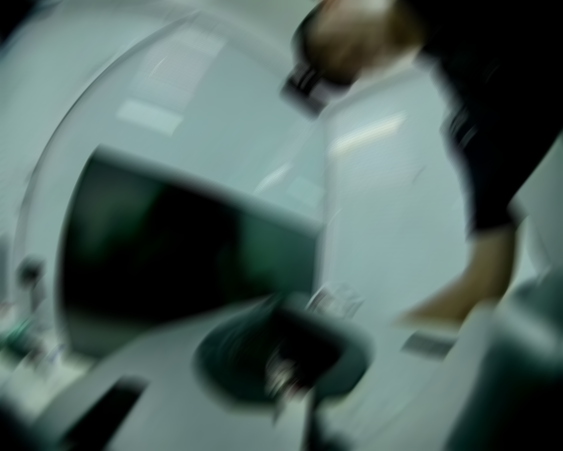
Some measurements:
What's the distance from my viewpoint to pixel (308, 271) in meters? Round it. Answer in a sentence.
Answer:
In this image, the depth of pixel (308, 271) is roughly 0.45 m.
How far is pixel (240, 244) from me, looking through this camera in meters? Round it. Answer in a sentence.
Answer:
As far as I can tell, pixel (240, 244) is 0.31 m from the camera.
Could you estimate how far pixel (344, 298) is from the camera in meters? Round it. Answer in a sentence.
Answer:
The camera sees pixel (344, 298) at a depth of 0.26 m.
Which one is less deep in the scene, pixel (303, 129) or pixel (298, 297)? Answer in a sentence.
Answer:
Comparing pixel (303, 129) and pixel (298, 297), the smaller distance from the camera belongs to pixel (298, 297).
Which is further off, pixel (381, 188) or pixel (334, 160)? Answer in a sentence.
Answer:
Of pixel (381, 188) and pixel (334, 160), the more remote from the camera is pixel (334, 160).
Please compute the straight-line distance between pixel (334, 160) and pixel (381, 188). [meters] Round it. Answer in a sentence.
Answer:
Between pixel (334, 160) and pixel (381, 188), the distance is 0.40 m.
